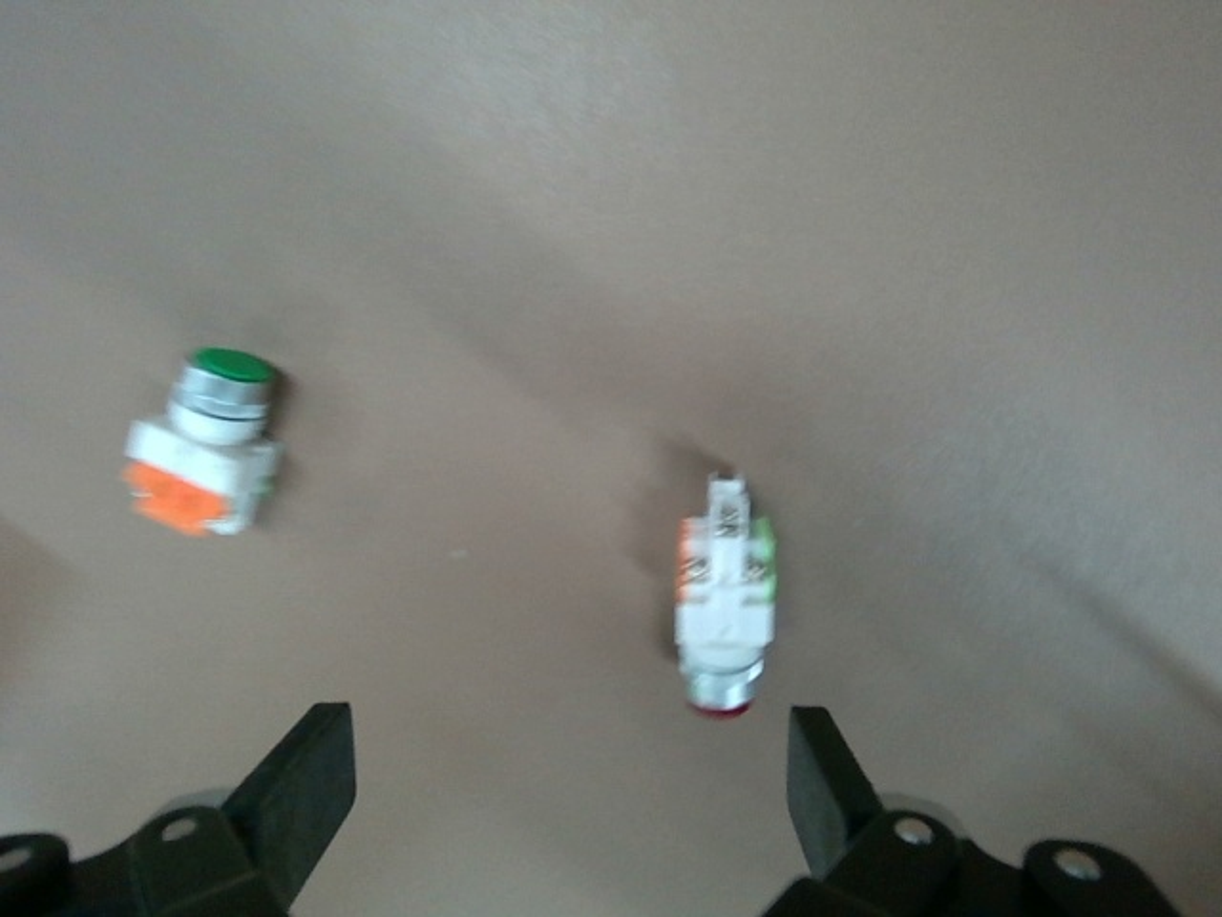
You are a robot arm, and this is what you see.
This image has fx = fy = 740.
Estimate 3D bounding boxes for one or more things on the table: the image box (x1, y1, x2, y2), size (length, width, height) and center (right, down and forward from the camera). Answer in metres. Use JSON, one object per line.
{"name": "green push button switch", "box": [193, 348, 275, 384], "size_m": [0.023, 0.006, 0.020], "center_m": [-0.132, -0.033, 0.264]}

